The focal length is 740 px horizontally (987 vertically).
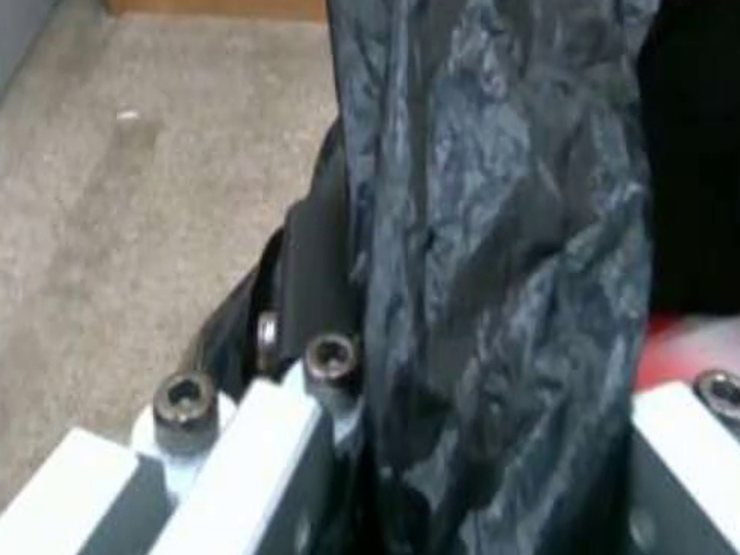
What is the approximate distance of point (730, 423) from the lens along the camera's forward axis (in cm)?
9.3

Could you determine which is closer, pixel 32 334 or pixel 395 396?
pixel 395 396

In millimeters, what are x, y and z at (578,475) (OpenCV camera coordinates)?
(23, 16, 83)

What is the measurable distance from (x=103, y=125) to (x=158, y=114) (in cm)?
5.7

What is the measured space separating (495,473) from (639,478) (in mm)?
18

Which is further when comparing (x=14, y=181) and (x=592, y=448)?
(x=14, y=181)

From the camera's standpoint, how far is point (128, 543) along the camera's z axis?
0.082 metres

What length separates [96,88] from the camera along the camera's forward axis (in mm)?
797

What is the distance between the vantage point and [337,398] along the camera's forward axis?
0.098 m

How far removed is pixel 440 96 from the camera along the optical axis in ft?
0.307

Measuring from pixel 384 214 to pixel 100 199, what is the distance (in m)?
0.632

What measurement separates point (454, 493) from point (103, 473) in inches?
1.52

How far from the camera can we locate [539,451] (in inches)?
3.27

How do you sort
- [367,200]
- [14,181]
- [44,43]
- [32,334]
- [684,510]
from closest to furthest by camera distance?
[684,510]
[367,200]
[32,334]
[14,181]
[44,43]

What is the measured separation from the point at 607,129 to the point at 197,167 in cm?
65.9

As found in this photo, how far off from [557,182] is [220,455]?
0.046 m

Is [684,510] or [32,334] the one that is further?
[32,334]

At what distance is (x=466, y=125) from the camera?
0.301ft

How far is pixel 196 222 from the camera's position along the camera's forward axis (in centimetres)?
66.2

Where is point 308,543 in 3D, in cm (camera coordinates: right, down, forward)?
(-0.7, 2.4, 9.1)

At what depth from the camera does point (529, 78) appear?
0.301 ft

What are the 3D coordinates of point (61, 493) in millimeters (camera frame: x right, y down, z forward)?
(-33, 17, 79)

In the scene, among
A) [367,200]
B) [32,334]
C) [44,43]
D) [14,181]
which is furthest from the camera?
[44,43]
